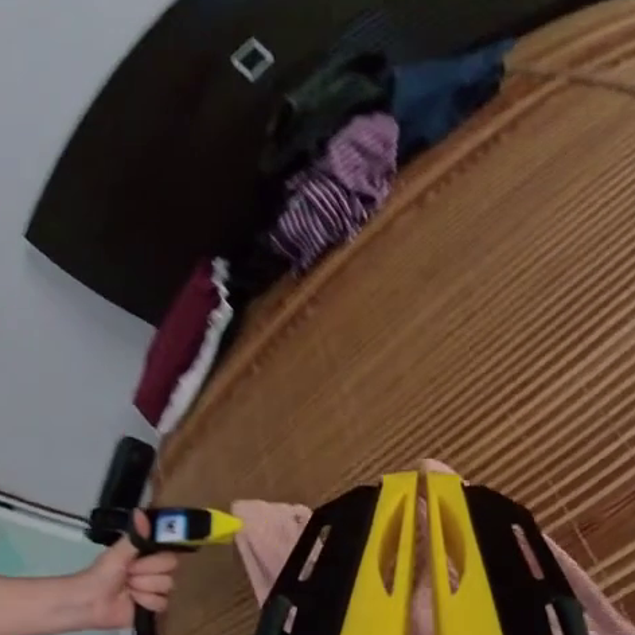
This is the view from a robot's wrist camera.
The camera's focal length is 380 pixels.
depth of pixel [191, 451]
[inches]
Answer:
That's 21.2 in.
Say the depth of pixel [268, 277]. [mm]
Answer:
Somewhere near 642 mm.
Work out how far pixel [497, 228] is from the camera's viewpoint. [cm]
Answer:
The depth is 29.8 cm.
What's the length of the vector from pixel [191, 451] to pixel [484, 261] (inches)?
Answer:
About 18.6 in, straight-line.
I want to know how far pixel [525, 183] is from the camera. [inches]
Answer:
It's 11.9 in away.
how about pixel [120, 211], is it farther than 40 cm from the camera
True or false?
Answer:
True
